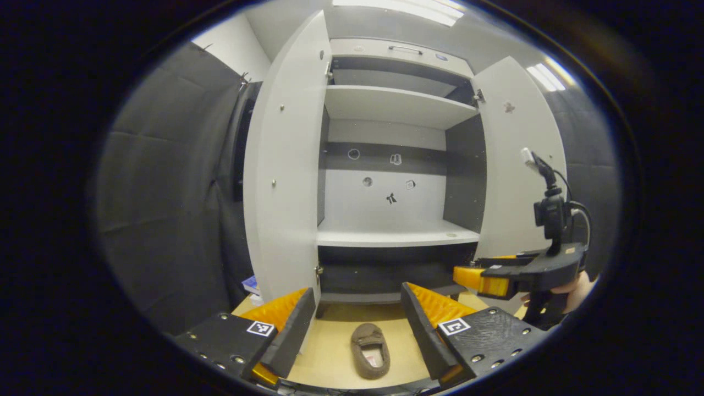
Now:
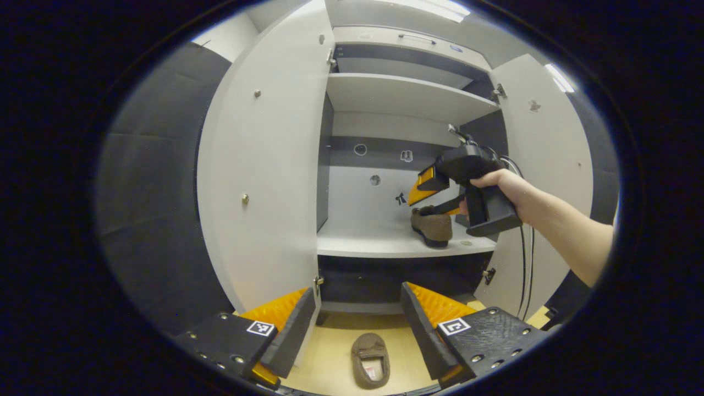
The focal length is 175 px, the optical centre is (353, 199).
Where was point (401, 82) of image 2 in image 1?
[389, 93]
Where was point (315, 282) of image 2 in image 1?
[315, 272]
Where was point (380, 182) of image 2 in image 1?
[372, 184]
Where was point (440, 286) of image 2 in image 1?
[432, 277]
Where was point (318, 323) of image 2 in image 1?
[318, 316]
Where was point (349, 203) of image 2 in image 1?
[344, 203]
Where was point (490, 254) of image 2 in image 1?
[475, 244]
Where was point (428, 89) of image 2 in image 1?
[413, 99]
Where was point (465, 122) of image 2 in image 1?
[448, 127]
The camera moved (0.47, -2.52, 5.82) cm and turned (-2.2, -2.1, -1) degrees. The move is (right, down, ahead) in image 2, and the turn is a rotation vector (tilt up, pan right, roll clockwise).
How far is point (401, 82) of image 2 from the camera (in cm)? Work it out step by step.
Match in image 1: (389, 93)
Lens distortion: too large to triangulate
Estimated depth: about 32.8 cm
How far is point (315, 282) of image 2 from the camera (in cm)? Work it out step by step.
Match in image 1: (315, 272)
Lens distortion: too large to triangulate
Estimated depth: about 32.5 cm
